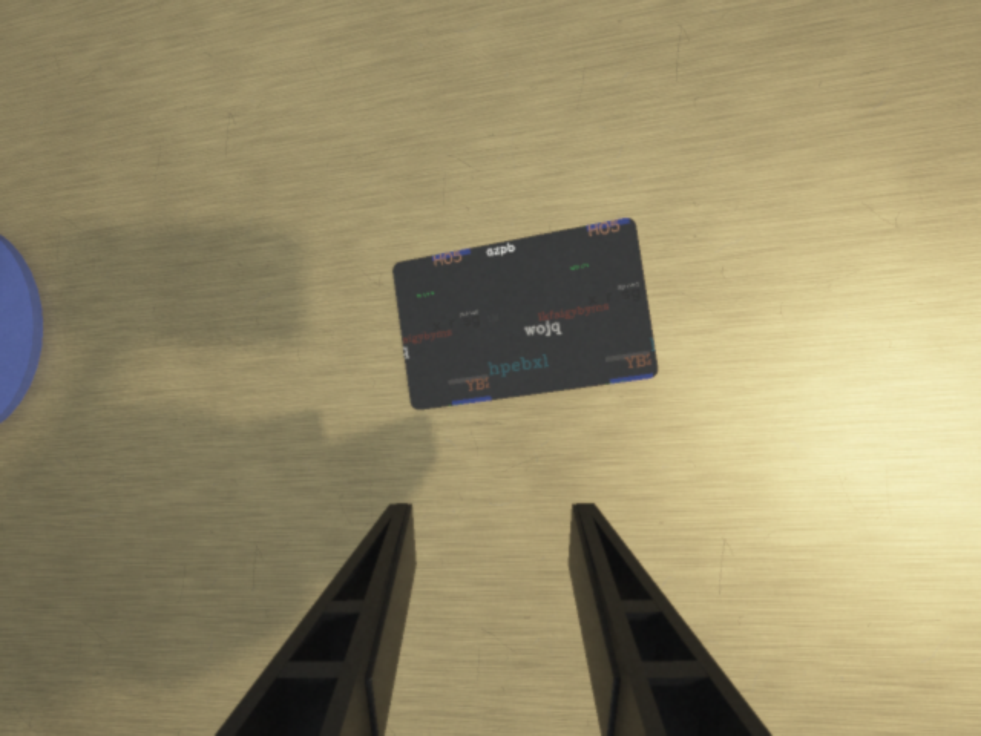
Operator: Should you shift left or right to be lined up with the spot at pixel (333,491)?
Robot: left
Operator: Test item: indicate whether the card at pixel (526,316) is located left or right of the gripper.
Robot: right
Operator: How far does the TCP still need to travel forward to reach the level of the card at pixel (526,316)?
Robot: 3.5 in
Operator: In the end effector frame, what up/down move lines me up with the card at pixel (526,316)?
Robot: 0.8 in up
Operator: Tell me the up/down offset of the spot at pixel (144,5) relative to the end effector's line of sight in the wrist image.
Robot: 5.0 in up
Operator: How far in front of the end effector tip, along its axis, is the spot at pixel (459,538)?
Robot: 2.6 in
Operator: Operator check: the spot at pixel (144,5) left or right of TCP?
Robot: left
Operator: At what distance from the camera does the spot at pixel (333,491) appear?
Robot: 7.5 in
